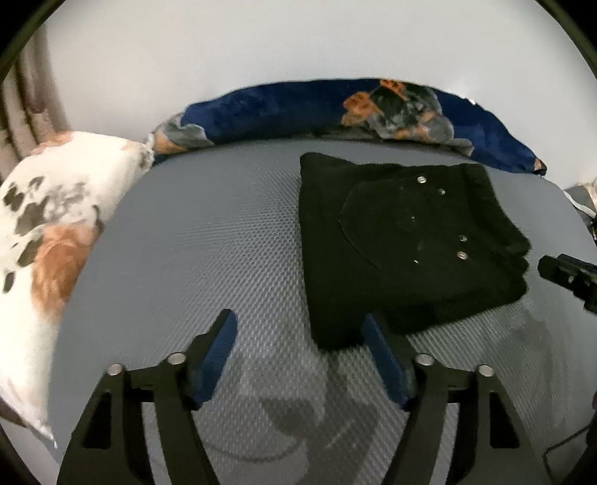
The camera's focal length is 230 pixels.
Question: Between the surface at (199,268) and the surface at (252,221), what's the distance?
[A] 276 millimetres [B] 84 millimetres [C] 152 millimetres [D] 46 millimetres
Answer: [B] 84 millimetres

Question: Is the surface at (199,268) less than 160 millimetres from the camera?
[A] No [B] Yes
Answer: [A] No

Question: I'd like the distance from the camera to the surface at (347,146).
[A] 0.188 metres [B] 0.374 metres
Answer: [B] 0.374 metres

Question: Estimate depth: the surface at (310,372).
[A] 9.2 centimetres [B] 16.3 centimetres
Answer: [B] 16.3 centimetres

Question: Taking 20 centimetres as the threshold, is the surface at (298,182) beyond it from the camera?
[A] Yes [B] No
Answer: [A] Yes

